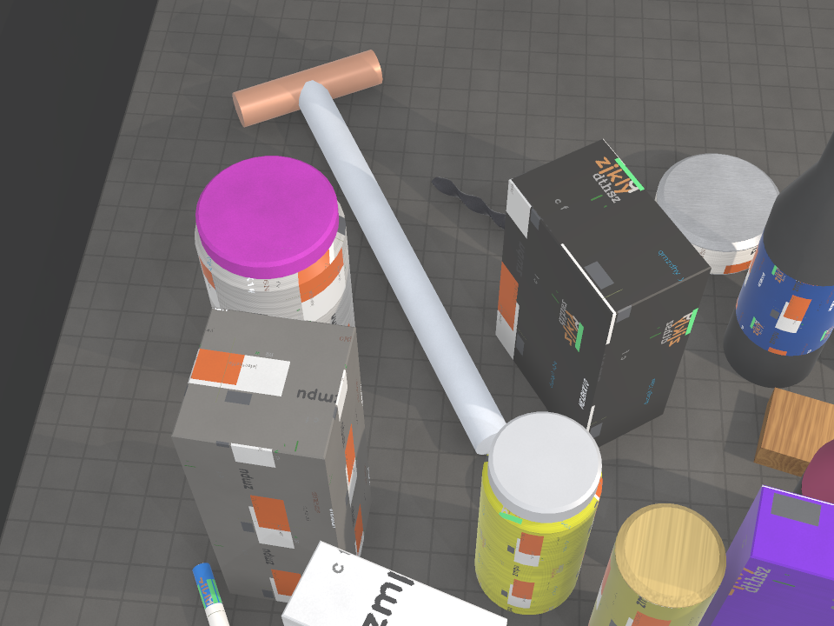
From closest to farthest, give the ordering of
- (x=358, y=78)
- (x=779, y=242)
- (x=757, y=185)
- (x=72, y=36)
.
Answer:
(x=779, y=242), (x=757, y=185), (x=358, y=78), (x=72, y=36)

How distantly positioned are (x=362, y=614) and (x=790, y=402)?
1.171 ft

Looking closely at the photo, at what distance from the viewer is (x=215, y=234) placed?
2.210ft

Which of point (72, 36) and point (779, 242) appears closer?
point (779, 242)

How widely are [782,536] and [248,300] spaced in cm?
31.3

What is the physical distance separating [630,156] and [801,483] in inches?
12.70

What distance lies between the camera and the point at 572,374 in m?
0.710

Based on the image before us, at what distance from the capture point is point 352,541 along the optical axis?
2.214ft

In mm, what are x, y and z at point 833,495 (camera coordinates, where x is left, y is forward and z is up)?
(-211, 618, -92)

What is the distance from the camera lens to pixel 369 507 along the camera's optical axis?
73.5 centimetres

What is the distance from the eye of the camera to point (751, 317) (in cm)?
74.4

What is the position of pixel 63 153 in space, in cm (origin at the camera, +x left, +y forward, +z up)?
(36.9, 127.2, 16.6)

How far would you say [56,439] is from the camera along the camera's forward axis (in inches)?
30.20

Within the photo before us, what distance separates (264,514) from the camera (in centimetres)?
60.3

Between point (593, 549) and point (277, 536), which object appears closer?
point (277, 536)

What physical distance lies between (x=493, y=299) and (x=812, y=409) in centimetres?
21.7

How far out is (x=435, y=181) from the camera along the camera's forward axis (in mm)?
870
